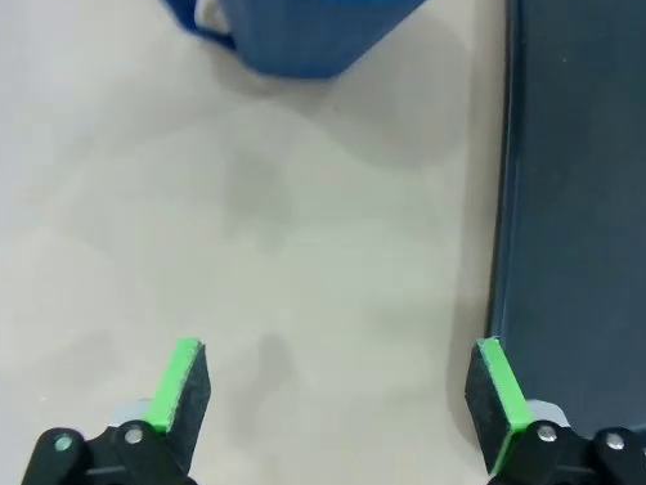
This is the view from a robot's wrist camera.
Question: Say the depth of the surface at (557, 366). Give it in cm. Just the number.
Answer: 23.3

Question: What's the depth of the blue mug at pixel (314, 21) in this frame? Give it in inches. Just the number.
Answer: 4.3

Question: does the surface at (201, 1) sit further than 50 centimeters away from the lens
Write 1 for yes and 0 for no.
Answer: 0

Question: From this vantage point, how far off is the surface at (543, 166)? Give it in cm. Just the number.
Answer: 22.2

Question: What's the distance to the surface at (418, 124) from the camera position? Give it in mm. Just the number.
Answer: 214

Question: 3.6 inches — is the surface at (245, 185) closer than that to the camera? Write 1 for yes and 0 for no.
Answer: 0

